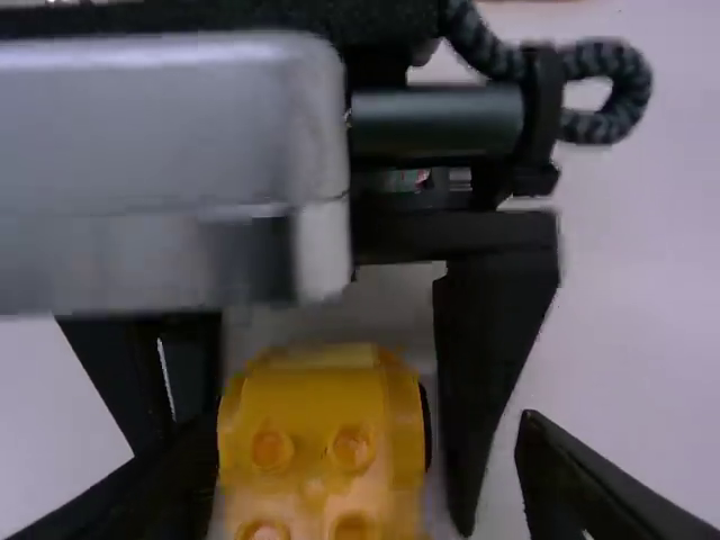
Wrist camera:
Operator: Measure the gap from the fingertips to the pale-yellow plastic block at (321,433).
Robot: 0.4 in
